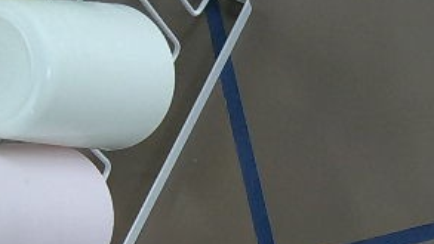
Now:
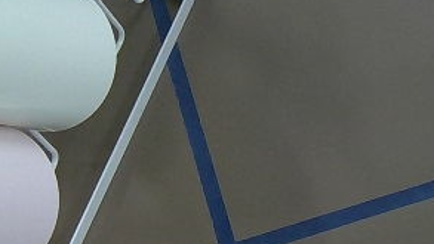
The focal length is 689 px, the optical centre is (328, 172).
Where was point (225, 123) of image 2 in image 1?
[274, 141]
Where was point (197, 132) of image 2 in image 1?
[246, 148]
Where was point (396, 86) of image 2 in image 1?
out of view
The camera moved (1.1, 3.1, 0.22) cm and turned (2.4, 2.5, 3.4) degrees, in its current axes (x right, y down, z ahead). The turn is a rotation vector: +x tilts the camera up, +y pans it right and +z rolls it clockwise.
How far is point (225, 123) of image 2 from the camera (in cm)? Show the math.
In image 1: (274, 141)
Lens distortion: small
Without the rotation = (274, 141) rotated by (-2.4, -2.5, -3.4) degrees = (243, 174)
Parallax in y = 174 - 123 = 51 px
Pixels from centre = 174 - 172 = 2 px
Depth = (focal length * move down - pixels from centre * move ahead) / parallax = (689 * 3.1 - 2 * 0.22) / 51 = (2135.9 - 0.44) / 51 = 2135.46 / 51 = 41.9 cm
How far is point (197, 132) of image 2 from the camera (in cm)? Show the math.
In image 1: (246, 148)
Lens distortion: small
Without the rotation = (246, 148) rotated by (-2.4, -2.5, -3.4) degrees = (215, 183)
Parallax in y = 183 - 132 = 51 px
Pixels from centre = 183 - 172 = 11 px
Depth = (focal length * move down - pixels from centre * move ahead) / parallax = (689 * 3.1 - 11 * 0.22) / 51 = (2135.9 - 2.42) / 51 = 2133.48 / 51 = 41.8 cm
